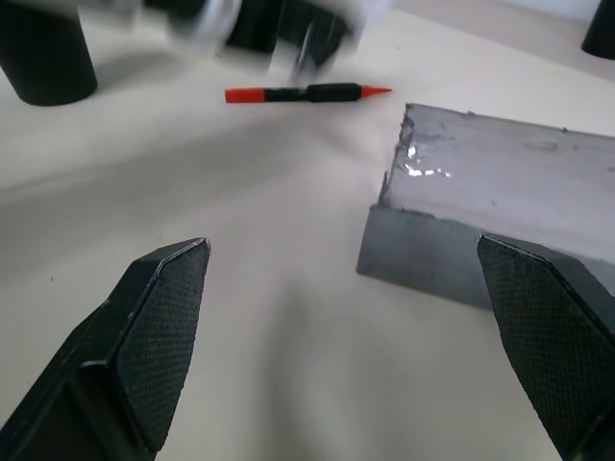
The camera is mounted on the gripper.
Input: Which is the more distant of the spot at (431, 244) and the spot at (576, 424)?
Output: spot at (431, 244)
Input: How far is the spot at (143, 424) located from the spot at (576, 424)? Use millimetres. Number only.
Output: 74
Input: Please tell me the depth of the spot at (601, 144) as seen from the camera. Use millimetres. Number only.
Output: 189
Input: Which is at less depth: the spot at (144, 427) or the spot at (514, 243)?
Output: spot at (144, 427)
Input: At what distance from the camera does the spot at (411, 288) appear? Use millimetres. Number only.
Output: 173
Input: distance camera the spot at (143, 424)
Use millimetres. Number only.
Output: 63
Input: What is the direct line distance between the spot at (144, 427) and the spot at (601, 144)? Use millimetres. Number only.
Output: 230
